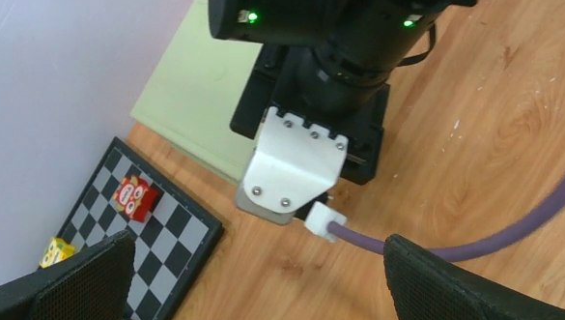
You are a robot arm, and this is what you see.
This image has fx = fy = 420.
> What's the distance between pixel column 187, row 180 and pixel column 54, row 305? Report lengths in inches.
19.3 in
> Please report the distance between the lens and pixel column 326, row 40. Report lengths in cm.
22.8 cm
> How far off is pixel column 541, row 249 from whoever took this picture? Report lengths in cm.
31.4 cm
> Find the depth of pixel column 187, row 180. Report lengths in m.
0.571 m
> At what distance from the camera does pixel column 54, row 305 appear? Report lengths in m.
0.088 m
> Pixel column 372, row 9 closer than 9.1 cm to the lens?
no
